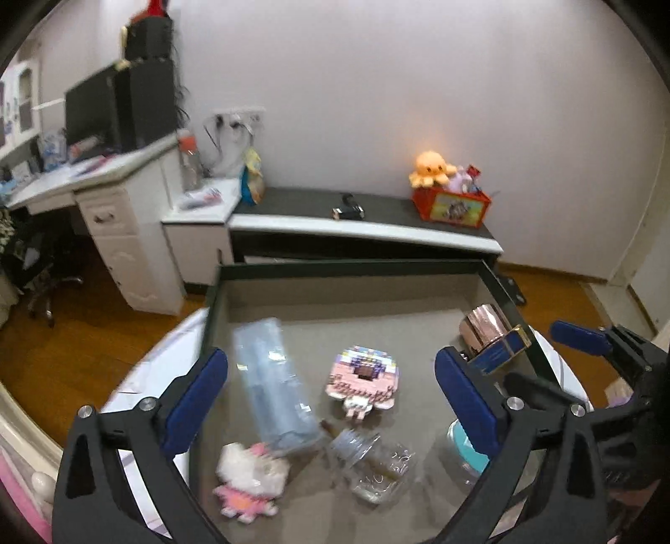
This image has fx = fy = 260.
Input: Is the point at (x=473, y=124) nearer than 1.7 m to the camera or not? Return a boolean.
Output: true
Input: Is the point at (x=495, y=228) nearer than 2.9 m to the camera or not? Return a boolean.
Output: true
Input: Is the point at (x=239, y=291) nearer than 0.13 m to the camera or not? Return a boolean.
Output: false
